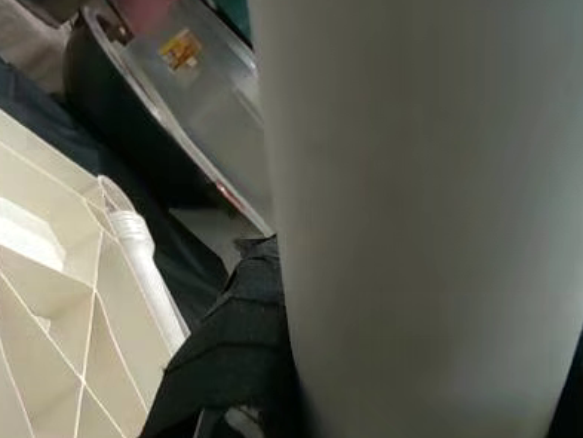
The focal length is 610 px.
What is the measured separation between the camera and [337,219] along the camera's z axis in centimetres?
5.4

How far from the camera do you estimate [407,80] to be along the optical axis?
0.045m

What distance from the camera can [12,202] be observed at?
1.408 feet

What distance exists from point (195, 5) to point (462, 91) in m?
0.863

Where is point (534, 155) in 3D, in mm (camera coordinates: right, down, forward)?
(20, -5, 47)

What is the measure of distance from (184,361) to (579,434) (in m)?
0.042

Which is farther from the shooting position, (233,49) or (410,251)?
(233,49)

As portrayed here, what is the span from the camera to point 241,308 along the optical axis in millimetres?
72

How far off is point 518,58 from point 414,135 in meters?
0.010

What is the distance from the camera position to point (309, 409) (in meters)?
0.068

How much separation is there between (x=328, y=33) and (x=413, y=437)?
40 mm

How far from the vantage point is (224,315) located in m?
0.072

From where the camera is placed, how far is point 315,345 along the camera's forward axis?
0.061 m

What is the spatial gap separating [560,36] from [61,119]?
71.3 centimetres

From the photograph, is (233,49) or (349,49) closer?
(349,49)

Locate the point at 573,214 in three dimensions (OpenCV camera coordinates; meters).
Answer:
(0.025, 0.000, 0.051)

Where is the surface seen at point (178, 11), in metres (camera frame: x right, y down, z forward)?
(-0.159, -0.295, 0.858)

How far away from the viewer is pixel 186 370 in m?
0.066

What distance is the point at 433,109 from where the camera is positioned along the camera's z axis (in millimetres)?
46

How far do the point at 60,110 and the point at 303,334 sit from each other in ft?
2.341
